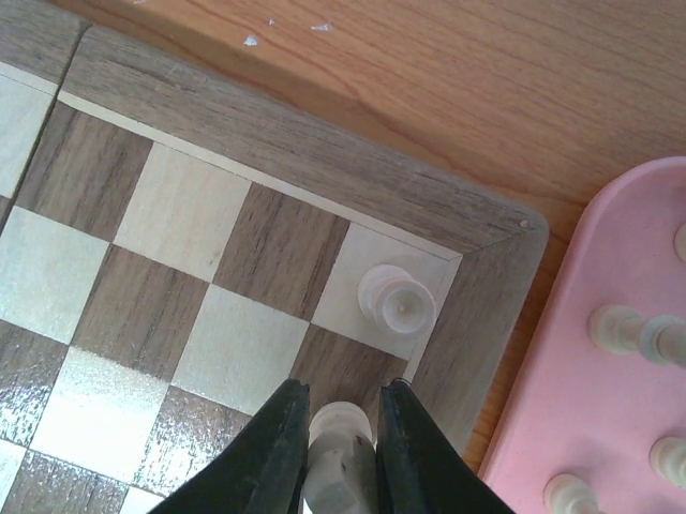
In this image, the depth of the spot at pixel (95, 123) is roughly 0.115 metres.
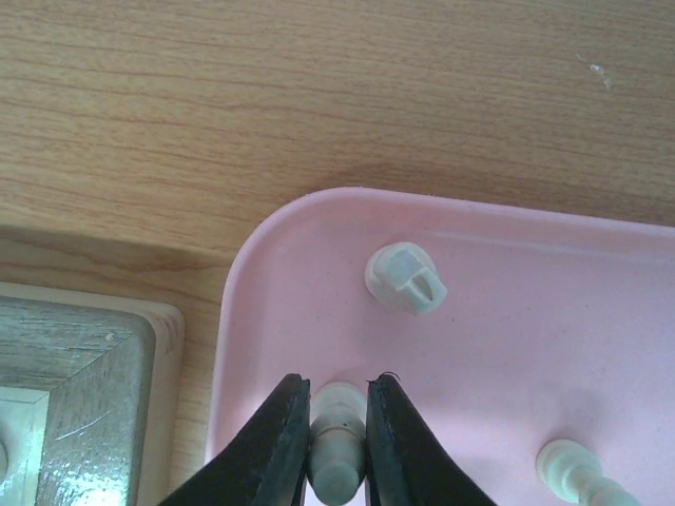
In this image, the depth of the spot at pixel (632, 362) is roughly 0.121 metres.
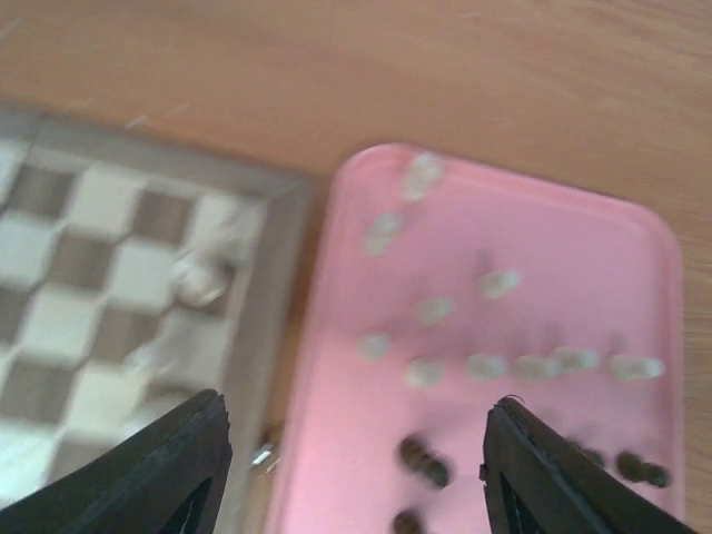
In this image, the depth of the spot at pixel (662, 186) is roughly 0.304 metres.
